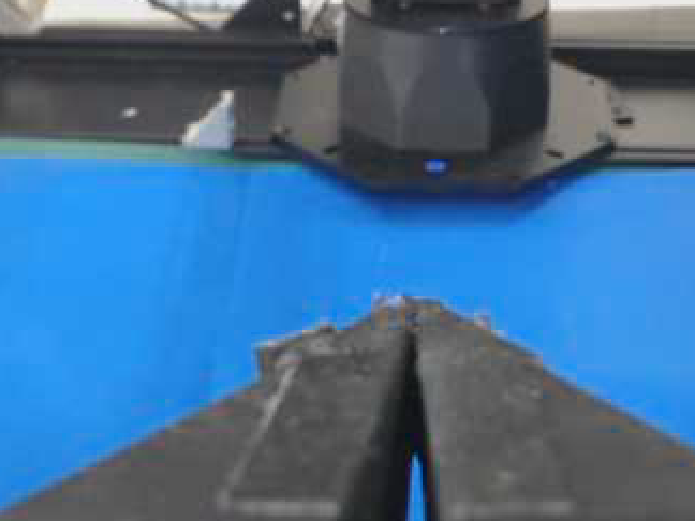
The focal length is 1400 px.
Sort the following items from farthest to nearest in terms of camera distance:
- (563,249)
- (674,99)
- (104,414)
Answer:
1. (674,99)
2. (563,249)
3. (104,414)

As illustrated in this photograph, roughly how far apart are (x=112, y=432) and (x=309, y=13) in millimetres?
491

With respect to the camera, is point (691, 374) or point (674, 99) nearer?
point (691, 374)

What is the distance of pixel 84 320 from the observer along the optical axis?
677mm

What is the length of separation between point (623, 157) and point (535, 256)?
0.418 ft

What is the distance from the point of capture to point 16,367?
64.4 cm

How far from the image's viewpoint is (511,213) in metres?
0.764

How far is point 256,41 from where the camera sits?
3.061 feet

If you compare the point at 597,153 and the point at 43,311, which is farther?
the point at 597,153

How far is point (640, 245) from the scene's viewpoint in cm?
73.4

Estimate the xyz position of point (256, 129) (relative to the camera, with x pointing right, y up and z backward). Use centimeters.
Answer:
(-5.5, 7.9, -85.2)

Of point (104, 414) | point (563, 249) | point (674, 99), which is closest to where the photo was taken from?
point (104, 414)

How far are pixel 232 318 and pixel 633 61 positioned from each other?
1.268ft

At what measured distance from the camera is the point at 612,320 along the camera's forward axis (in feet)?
2.213

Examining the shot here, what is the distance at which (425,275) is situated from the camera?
710mm

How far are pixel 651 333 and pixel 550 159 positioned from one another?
0.510ft

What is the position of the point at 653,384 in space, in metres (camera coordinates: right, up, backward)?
(0.140, -0.057, -0.630)

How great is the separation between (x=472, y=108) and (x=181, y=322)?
0.213 metres

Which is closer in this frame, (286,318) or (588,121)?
(286,318)

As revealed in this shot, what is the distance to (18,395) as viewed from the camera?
0.627 m

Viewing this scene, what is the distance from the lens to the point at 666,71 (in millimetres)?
927

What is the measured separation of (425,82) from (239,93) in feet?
0.576

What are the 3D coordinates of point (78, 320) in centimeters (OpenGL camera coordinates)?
(-12.9, -2.9, -67.7)
